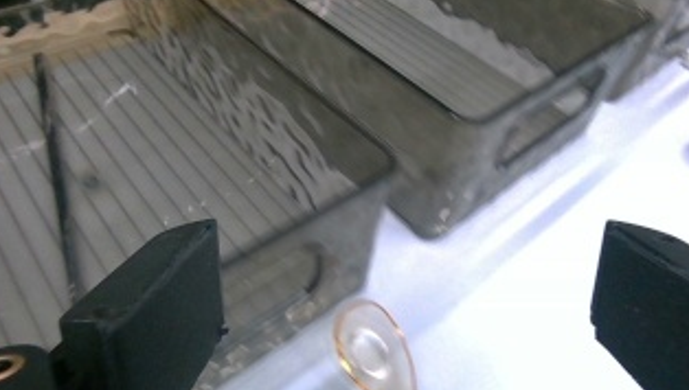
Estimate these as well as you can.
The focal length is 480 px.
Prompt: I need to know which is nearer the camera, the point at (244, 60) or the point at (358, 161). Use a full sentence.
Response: The point at (244, 60) and the point at (358, 161) differ in depth, and the closer of them is the point at (358, 161).

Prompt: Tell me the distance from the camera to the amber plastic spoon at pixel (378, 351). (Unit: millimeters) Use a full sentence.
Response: The amber plastic spoon at pixel (378, 351) has a depth from the camera of 194 millimetres.

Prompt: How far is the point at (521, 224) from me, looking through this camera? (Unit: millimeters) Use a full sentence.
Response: The camera is separated from the point at (521, 224) by 245 millimetres.

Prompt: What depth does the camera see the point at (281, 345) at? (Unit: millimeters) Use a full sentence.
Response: The depth at the point at (281, 345) is 194 millimetres.

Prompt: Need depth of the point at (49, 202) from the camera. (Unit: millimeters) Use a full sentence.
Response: The camera sees the point at (49, 202) at a depth of 235 millimetres.

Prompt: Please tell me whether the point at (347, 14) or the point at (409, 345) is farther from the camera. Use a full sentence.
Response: Of the point at (347, 14) and the point at (409, 345), the one farther from the camera is the point at (347, 14).

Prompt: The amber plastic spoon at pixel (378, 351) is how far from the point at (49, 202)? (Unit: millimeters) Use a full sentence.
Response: The Euclidean distance from the point at (49, 202) to the amber plastic spoon at pixel (378, 351) measures 173 millimetres.

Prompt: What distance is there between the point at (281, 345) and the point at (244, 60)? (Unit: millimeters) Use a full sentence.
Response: Measured point to point, the point at (281, 345) and the point at (244, 60) are 125 millimetres apart.

